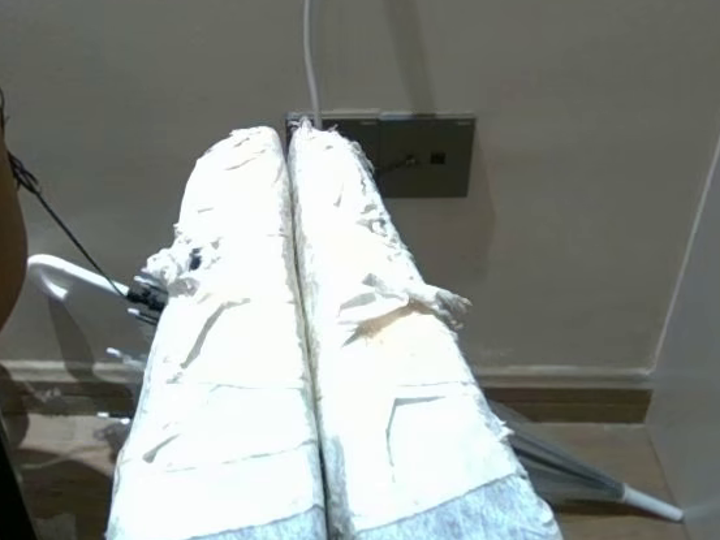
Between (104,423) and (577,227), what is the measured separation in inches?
23.40

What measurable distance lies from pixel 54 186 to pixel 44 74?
13.1 cm

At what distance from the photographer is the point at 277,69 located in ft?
2.481

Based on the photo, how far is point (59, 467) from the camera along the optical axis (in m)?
0.966

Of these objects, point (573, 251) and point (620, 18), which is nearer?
point (620, 18)

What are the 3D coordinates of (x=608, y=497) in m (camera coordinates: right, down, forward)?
(0.257, 0.241, 0.966)

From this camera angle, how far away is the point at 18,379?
0.999 m

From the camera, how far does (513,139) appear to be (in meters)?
0.821

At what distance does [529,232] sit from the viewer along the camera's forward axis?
0.895m

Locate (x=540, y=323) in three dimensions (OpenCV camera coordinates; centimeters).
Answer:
(19.4, 5.8, 98.5)

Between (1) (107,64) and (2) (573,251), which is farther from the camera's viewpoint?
(2) (573,251)

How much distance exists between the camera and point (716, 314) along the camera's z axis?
2.834 ft

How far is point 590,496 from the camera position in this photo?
964 mm

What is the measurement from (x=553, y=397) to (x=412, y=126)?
41.9cm

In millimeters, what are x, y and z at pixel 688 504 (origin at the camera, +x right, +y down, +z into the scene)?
(334, 243, 961)

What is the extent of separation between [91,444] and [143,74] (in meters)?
0.482

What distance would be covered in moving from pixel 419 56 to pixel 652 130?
0.763 ft

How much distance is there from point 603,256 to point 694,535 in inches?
11.77

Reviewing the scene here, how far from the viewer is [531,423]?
1.064 m

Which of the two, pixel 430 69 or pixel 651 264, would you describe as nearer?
pixel 430 69

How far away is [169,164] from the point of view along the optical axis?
0.817 meters
